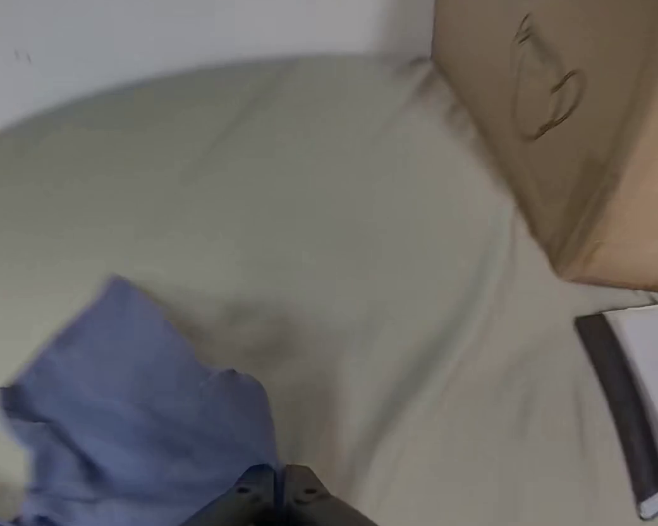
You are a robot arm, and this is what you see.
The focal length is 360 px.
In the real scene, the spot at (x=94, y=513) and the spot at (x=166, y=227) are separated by 24.5 centimeters, point to point.
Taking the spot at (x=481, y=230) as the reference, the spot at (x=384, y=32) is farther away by 34.1 centimeters.
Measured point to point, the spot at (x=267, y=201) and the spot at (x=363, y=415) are 21.1 centimeters apart.
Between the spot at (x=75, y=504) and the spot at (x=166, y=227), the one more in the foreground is the spot at (x=75, y=504).
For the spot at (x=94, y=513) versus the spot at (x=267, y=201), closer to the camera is the spot at (x=94, y=513).
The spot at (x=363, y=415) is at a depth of 19.7 centimeters.
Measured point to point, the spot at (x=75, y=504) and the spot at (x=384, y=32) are 84.0 centimeters apart.
